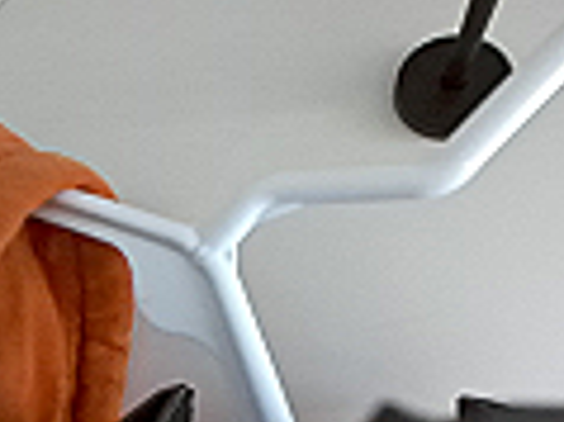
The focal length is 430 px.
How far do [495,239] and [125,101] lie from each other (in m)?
0.20

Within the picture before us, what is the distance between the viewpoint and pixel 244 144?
0.23 metres

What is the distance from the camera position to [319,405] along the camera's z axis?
7.64 inches

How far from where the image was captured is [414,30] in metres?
0.23

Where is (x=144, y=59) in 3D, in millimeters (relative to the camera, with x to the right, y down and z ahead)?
(-81, -89, 245)

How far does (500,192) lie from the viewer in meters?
0.20

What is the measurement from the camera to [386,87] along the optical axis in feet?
0.73

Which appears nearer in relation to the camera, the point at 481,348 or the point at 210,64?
the point at 481,348

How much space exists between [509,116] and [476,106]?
0.58 inches

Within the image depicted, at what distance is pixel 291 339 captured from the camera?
0.663ft

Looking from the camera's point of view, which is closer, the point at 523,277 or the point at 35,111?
the point at 523,277

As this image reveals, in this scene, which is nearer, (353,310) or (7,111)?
(353,310)

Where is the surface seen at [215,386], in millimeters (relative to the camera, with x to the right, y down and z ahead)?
(-32, 85, 200)

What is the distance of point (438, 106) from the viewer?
0.686 ft

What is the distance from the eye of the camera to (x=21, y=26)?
0.862 ft

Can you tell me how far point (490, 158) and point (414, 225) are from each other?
0.05 meters

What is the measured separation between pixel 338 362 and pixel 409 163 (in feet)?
0.33

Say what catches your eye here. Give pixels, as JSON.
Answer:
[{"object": "hanger", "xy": [348, 192]}]
